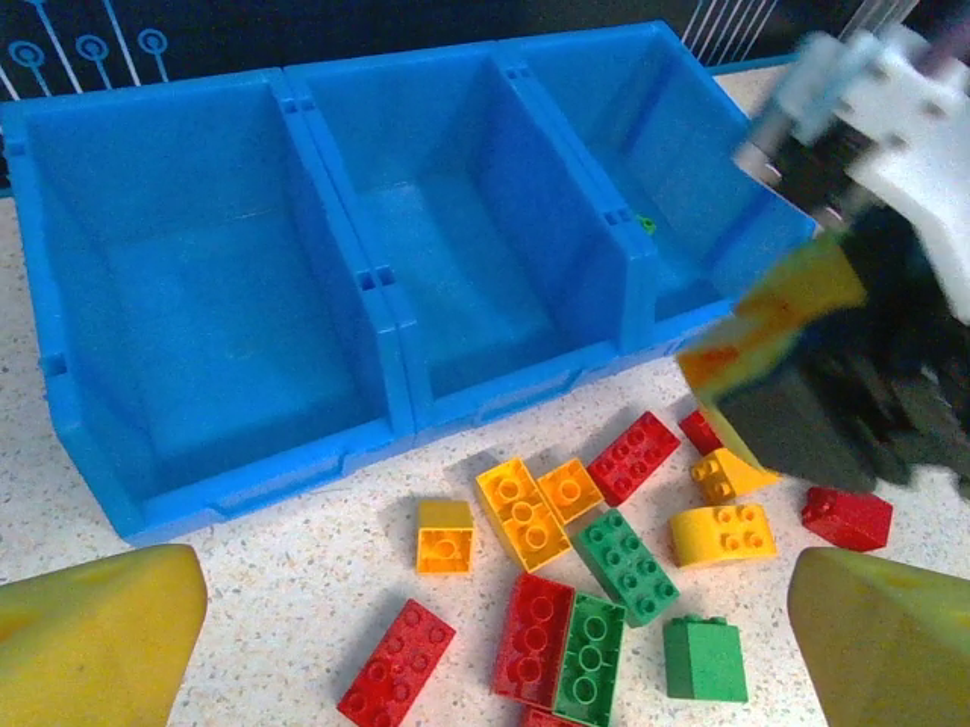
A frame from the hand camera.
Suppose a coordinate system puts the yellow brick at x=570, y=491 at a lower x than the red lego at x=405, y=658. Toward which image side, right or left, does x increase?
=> left
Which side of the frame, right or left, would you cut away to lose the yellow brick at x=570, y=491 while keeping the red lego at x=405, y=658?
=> right
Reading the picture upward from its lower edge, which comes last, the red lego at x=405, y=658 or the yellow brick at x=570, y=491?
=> the yellow brick
